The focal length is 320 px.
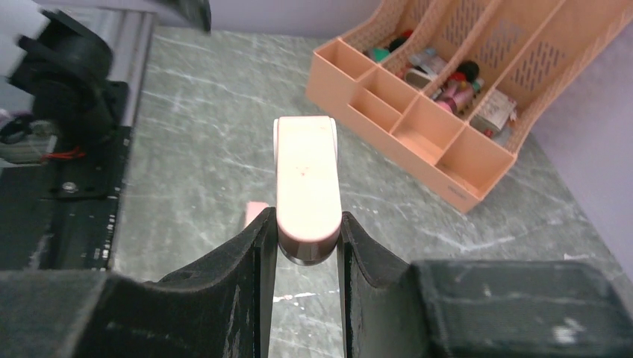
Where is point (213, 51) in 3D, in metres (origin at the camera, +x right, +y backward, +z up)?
(-0.195, -0.575, 0.224)

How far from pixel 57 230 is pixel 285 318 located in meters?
0.27

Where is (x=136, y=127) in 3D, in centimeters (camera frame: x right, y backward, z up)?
(-26.2, -45.4, 7.1)

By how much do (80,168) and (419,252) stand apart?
0.44 m

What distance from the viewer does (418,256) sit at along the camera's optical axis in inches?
17.05

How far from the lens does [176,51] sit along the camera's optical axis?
55.5cm

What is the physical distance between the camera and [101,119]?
15.45 inches

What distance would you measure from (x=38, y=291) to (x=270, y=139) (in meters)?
0.47

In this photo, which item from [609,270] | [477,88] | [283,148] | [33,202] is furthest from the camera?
[477,88]

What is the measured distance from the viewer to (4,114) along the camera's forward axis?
0.41 meters

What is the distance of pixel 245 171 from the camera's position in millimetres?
450

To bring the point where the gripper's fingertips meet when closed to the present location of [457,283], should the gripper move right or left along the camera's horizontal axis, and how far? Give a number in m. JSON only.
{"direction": "right", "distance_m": 0.019}

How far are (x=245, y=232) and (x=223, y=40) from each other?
1.906ft

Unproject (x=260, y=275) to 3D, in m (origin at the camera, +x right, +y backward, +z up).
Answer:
(-0.018, -0.097, -0.029)

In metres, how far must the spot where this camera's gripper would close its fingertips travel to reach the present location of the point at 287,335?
0.25

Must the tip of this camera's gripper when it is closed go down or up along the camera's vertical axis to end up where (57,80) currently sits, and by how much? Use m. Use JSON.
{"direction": "up", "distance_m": 0.114}

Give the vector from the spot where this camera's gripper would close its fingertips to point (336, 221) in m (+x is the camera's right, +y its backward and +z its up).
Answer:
(0.010, 0.041, 0.004)

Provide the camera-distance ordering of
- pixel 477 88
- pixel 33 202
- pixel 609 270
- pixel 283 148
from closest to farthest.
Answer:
pixel 283 148 < pixel 33 202 < pixel 609 270 < pixel 477 88

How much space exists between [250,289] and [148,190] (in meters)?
0.38

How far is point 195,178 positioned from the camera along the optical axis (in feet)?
1.41

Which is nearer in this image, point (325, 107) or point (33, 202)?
point (33, 202)

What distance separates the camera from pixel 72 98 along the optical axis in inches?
12.90

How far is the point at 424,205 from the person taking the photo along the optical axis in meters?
0.48

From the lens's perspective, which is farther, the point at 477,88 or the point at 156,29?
the point at 477,88

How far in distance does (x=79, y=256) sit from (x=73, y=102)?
16.3cm

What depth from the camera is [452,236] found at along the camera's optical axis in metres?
0.46

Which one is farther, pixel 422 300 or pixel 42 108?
pixel 42 108
